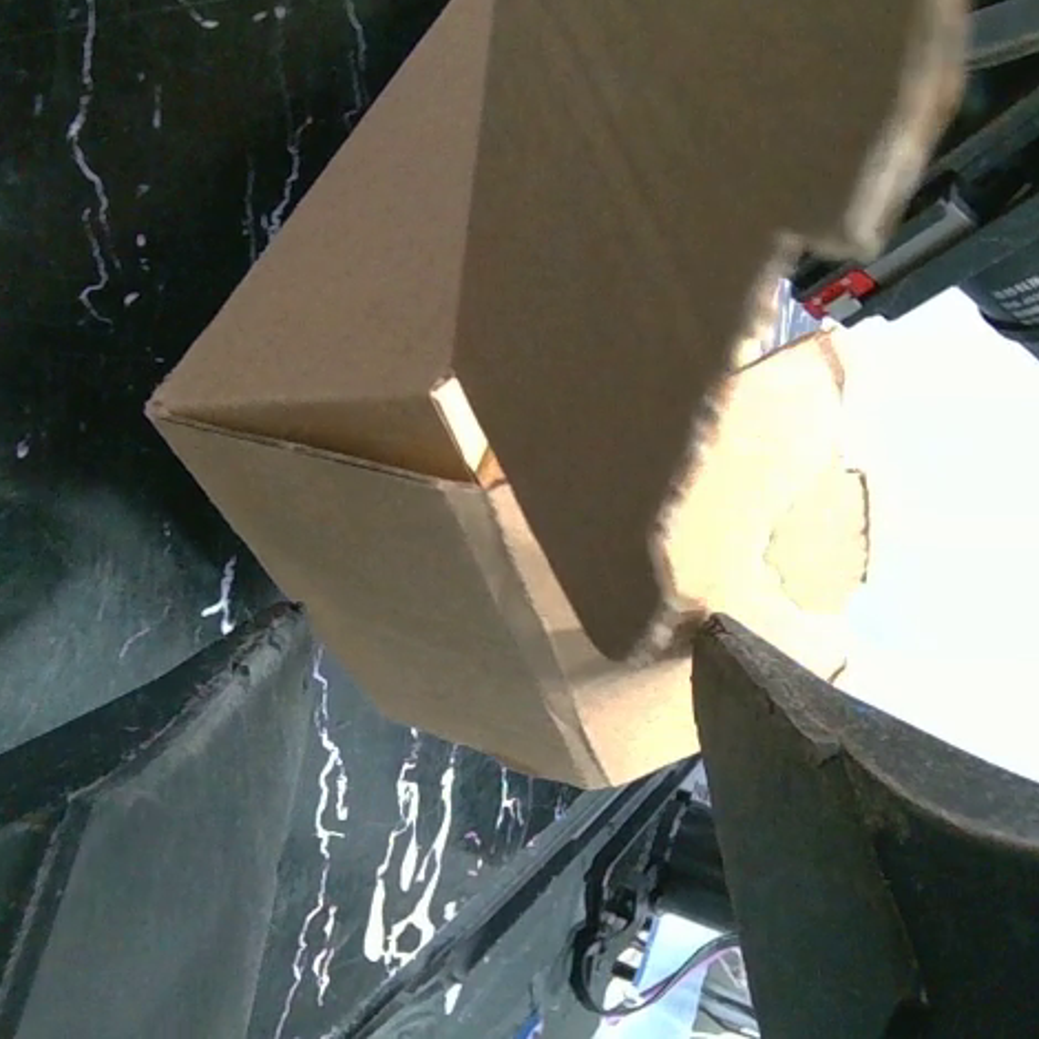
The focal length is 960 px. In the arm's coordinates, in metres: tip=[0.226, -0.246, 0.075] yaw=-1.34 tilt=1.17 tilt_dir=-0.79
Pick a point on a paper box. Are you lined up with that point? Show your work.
Paper box: pixel (507, 529)
Spot straight below the gripper: (417, 611)
Error right in the picture ~ -0.020 m, ignoring height (the point only appears right of the landing spot because of the viewpoint)
Error up in the picture ~ 0.026 m
Picture right, in the arm's axes = (cos(yaw), sin(yaw)) = (cos(-1.34), sin(-1.34)) = (0.229, -0.973)
Picture up, in the arm's axes = (-sin(yaw), cos(yaw)) = (0.973, 0.229)
Move = error right * picture right + error up * picture up = -0.020 * (0.229, -0.973) + 0.026 * (0.973, 0.229) = (0.021, 0.025) m
Goal = tip + move = (0.226, -0.246) + (0.021, 0.025) = (0.247, -0.221) m
Length of the move = sqrt(0.021**2 + 0.025**2) = 0.033 m
Lined up (within 0.02 m)? 0.033 >= 0.02, so no
